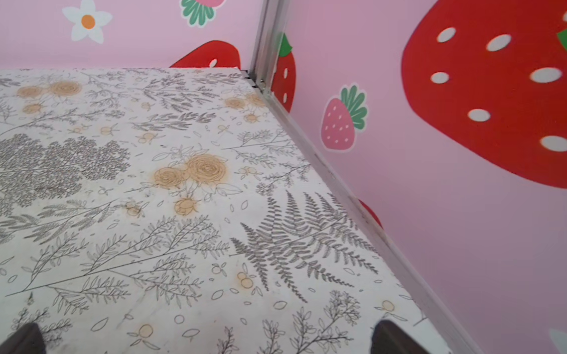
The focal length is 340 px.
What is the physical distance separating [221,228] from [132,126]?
164 millimetres

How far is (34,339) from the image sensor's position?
0.08 meters

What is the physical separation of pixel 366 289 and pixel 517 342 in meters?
0.11

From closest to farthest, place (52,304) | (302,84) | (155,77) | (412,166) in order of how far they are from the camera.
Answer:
(52,304)
(412,166)
(155,77)
(302,84)

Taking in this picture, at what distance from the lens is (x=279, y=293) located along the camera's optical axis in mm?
259

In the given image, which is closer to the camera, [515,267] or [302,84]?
[515,267]

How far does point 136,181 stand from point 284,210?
142 millimetres

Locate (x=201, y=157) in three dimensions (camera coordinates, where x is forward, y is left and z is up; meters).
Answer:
(0.347, 0.088, 0.019)

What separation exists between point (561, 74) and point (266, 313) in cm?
23.7

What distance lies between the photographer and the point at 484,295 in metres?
0.32

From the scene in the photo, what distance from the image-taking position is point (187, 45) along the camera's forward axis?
501mm

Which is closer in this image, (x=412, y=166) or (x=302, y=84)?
(x=412, y=166)

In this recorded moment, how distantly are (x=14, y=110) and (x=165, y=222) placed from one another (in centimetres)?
23.0

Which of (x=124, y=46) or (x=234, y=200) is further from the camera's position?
(x=124, y=46)

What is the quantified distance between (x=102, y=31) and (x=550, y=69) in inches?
18.78

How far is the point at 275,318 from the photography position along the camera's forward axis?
24.4 centimetres

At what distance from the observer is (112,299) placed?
21.4 cm

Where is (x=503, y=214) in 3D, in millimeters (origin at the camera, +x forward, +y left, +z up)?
(295, -156, -24)

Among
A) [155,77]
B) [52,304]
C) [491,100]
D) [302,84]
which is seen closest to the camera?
[52,304]

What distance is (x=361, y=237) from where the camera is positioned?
0.33 metres

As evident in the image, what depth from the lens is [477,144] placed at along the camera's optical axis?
303 mm

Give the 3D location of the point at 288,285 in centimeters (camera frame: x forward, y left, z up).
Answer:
(26.7, 0.0, -7.6)

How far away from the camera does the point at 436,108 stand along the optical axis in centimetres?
32.8
